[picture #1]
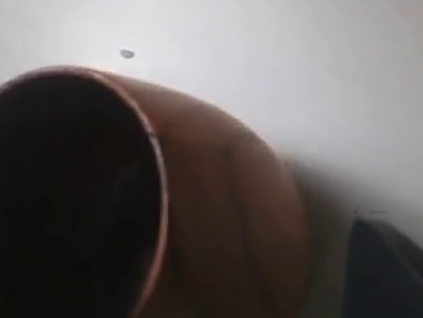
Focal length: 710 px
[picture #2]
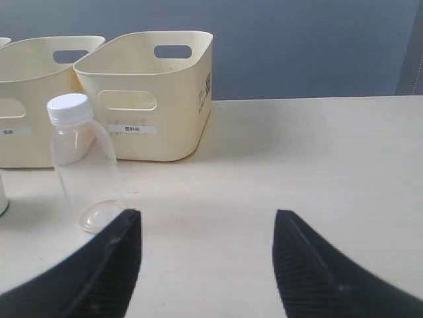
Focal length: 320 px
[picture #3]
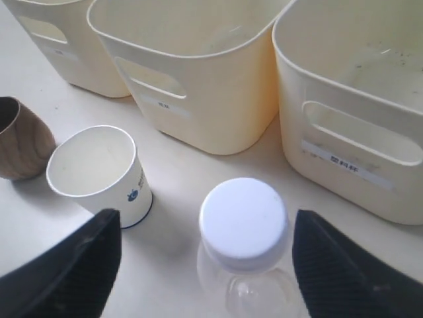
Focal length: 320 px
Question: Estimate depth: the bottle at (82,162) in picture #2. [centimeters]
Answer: The bottle at (82,162) in picture #2 sits about 32.9 centimetres away.

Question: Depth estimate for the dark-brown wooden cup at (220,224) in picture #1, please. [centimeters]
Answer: Close to 14.2 centimetres.

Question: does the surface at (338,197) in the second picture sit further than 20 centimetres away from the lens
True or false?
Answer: True.

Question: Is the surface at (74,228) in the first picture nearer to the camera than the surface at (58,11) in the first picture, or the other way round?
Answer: I'd say the surface at (74,228) in the first picture.

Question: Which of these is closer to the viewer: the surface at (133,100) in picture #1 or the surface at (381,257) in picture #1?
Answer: The surface at (381,257) in picture #1.

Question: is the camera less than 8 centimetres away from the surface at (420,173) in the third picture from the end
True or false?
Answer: False.

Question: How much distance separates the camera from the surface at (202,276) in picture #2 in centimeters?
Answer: The surface at (202,276) in picture #2 sits about 31.7 centimetres away.

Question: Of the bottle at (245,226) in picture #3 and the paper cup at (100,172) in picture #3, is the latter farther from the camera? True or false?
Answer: True.

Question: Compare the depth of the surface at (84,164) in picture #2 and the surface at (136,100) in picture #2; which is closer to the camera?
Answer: Going with the surface at (84,164) in picture #2.

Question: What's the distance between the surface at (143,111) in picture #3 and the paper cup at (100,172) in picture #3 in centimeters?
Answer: It's about 8.3 centimetres.

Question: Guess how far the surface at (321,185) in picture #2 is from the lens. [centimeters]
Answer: I'd estimate 42.4 centimetres.

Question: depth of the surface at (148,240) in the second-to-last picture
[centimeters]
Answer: Roughly 36.1 centimetres.

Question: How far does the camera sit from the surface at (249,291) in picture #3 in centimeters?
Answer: It's 26.5 centimetres away.

